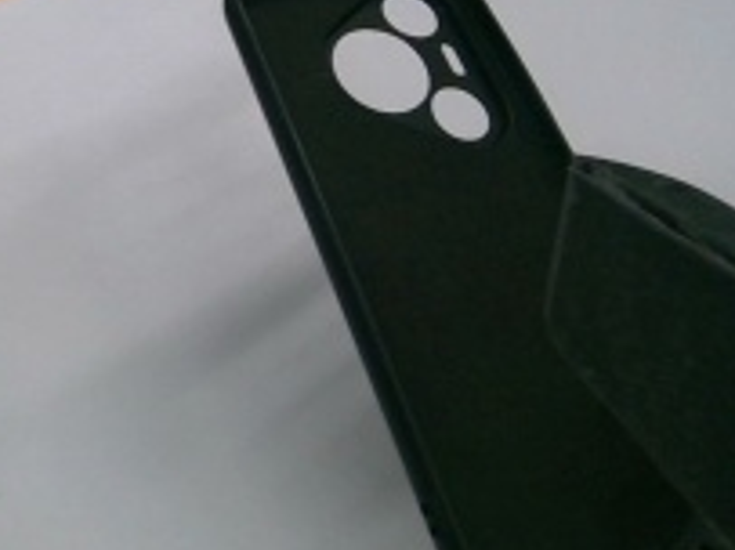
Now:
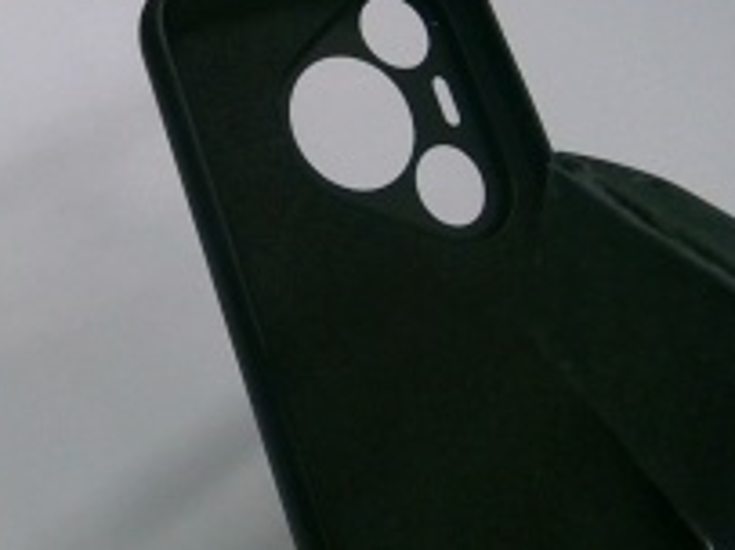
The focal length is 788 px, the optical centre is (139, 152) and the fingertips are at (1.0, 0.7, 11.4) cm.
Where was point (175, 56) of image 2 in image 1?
[251, 19]
